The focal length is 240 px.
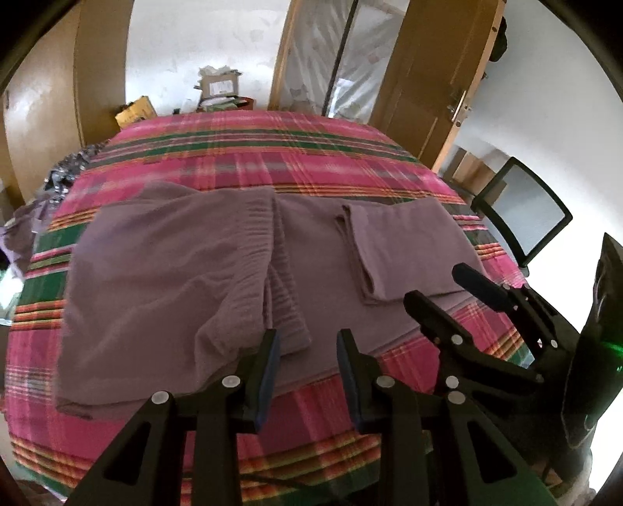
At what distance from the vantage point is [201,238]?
0.594 feet

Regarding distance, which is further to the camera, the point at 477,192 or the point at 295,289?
the point at 477,192

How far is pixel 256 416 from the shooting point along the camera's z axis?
0.218 ft

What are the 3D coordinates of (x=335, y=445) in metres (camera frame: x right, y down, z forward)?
(0.018, 0.116, 0.130)

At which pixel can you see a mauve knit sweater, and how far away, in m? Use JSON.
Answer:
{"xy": [164, 273], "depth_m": 0.159}

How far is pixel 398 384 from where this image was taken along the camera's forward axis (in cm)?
7.4

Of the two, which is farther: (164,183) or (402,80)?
(402,80)

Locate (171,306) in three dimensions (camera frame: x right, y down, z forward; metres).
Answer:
(-0.091, 0.022, 0.138)

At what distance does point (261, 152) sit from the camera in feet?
1.172

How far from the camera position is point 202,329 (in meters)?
0.133

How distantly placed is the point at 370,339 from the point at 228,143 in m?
0.393

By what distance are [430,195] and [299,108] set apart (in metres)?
1.582

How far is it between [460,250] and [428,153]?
981 millimetres

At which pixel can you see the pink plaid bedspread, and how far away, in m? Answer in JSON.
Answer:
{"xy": [249, 152], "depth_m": 0.352}

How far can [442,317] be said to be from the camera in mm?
123

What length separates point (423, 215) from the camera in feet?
0.870

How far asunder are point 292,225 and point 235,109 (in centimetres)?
115.7

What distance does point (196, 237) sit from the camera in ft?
0.592

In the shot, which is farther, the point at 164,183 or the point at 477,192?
the point at 477,192
